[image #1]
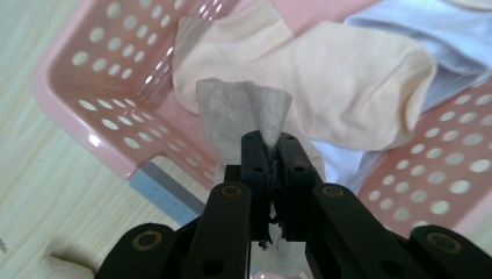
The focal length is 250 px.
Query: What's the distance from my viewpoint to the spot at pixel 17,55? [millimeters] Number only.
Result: 197
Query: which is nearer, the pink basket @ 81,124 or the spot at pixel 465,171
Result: pink basket @ 81,124
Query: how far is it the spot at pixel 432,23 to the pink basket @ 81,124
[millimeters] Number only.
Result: 220
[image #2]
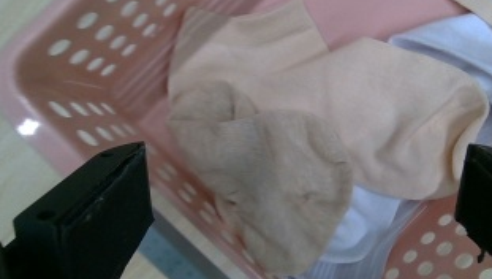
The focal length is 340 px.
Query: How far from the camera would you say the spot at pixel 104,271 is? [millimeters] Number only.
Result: 75
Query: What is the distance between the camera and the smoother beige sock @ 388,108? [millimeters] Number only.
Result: 187
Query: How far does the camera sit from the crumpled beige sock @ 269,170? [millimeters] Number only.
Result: 162
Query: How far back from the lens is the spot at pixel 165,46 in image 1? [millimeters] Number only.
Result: 187
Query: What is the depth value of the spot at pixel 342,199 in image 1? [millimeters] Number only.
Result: 71
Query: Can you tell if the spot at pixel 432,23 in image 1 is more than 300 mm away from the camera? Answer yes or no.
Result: no
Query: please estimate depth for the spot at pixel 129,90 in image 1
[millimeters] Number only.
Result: 189
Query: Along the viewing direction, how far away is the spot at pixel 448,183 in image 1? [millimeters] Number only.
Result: 143
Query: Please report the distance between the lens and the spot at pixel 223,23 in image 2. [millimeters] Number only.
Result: 196
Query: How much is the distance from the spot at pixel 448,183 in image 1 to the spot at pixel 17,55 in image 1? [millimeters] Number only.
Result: 315
